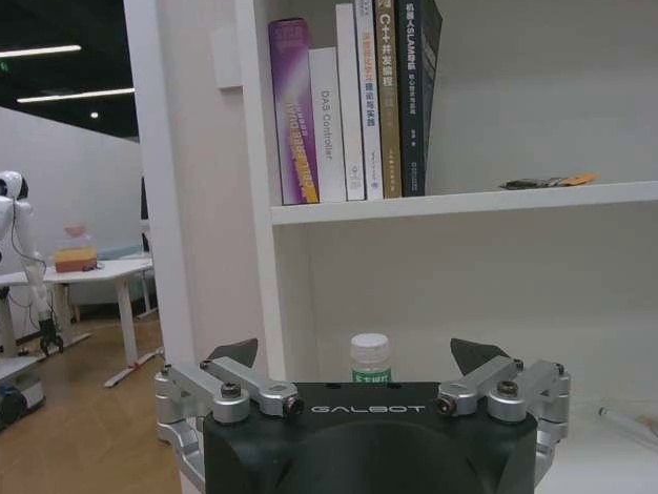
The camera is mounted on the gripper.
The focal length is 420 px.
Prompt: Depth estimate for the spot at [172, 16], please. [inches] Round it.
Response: 26 in

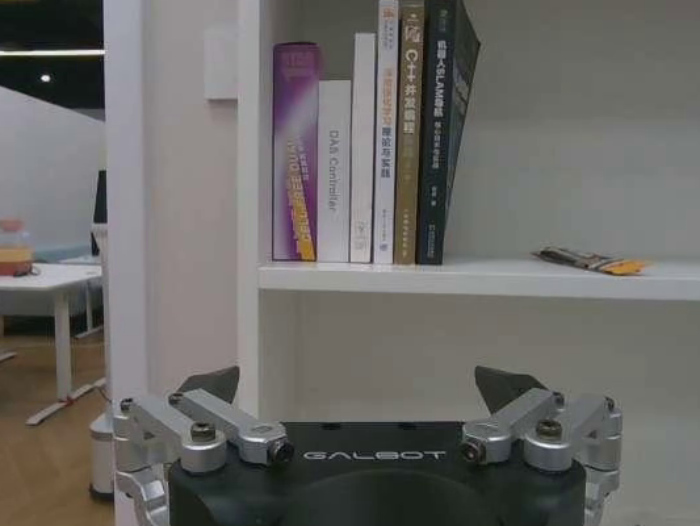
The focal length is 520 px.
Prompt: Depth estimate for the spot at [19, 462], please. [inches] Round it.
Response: 89 in

